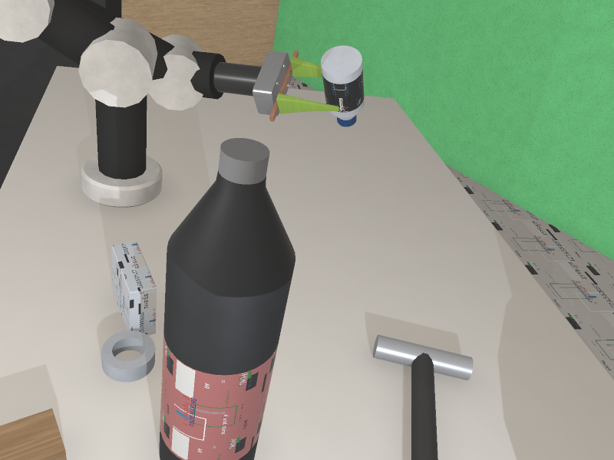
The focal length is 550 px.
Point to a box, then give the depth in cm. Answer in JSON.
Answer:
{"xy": [133, 288], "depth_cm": 56.5}

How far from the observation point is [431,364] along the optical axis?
2.019 feet

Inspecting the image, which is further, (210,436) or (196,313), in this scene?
(210,436)

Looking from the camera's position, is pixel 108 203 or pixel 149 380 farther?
pixel 108 203

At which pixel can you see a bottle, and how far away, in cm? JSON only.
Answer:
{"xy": [223, 312], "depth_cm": 35.4}

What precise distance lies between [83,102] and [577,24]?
2.045 metres

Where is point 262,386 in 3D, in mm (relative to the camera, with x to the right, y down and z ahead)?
(-34, 121, 426)

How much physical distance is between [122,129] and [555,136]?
2.198m

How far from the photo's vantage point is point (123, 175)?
786 mm

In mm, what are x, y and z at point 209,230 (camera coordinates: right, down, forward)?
(-60, 0, 343)

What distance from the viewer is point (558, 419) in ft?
2.010

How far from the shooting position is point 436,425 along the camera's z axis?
1.816 feet

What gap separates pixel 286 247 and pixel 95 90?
45.1cm

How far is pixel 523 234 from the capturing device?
8.075 feet

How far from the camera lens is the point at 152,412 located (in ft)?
1.744

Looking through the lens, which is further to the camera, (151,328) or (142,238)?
(142,238)

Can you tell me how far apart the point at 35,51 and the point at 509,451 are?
1.515 metres

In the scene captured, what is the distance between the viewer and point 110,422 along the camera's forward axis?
0.515 m

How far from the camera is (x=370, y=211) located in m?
0.904
